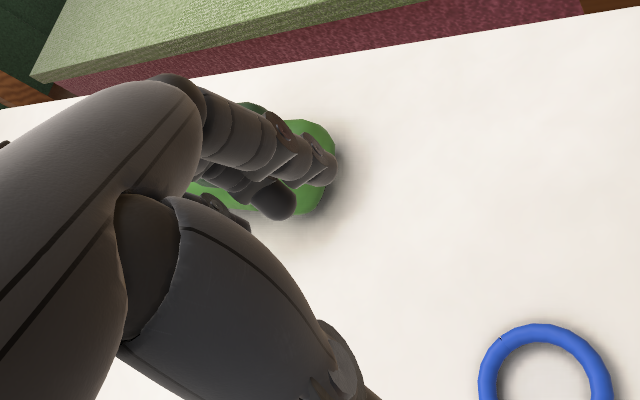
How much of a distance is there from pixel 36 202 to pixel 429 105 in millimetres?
433

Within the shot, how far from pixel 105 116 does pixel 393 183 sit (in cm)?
38.1

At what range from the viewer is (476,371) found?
0.359 metres

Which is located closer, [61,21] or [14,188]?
[14,188]

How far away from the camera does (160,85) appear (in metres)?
0.122

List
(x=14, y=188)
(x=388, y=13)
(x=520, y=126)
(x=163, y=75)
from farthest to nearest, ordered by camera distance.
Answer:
(x=388, y=13) → (x=520, y=126) → (x=163, y=75) → (x=14, y=188)

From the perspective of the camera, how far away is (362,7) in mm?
866

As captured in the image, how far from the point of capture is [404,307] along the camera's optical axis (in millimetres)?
411

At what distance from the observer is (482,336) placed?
0.366 m

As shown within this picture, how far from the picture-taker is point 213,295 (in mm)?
86

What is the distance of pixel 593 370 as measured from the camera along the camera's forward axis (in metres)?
0.308

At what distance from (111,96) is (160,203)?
30mm

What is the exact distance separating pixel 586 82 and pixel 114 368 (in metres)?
0.550

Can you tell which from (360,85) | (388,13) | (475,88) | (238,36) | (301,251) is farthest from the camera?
(238,36)

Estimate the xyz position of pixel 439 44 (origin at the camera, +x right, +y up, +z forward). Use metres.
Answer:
(0.111, 0.145, 0.496)

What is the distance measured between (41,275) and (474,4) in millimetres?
883

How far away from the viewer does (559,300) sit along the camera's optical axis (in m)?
0.345

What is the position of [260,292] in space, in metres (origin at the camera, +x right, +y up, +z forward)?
(-0.010, -0.016, 0.092)

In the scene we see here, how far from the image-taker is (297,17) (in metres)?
0.947

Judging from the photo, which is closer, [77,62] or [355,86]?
[355,86]

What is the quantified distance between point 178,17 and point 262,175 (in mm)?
1133

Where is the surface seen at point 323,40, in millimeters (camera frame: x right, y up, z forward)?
(7, 320, 1067)

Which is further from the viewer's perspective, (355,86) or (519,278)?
(355,86)
